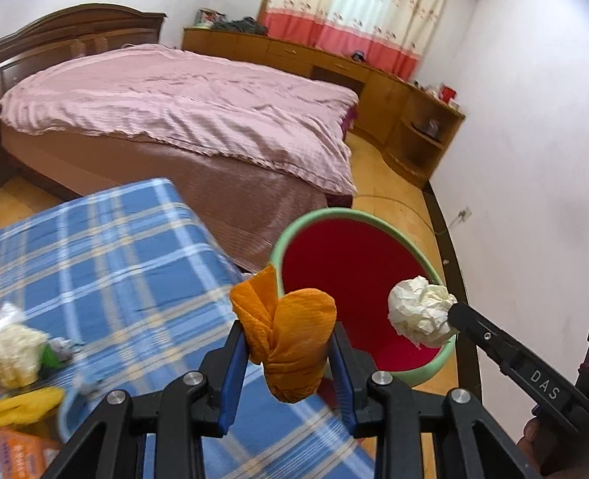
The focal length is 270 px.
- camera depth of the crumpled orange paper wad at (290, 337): 0.10 m.
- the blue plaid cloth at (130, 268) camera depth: 0.24 m.
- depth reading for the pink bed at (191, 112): 0.72 m.
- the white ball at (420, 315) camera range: 0.18 m.
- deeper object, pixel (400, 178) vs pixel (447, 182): Pixel (400, 178).
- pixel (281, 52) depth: 2.40 m.
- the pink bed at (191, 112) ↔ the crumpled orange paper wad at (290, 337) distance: 0.82 m.
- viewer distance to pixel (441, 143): 1.96 m.
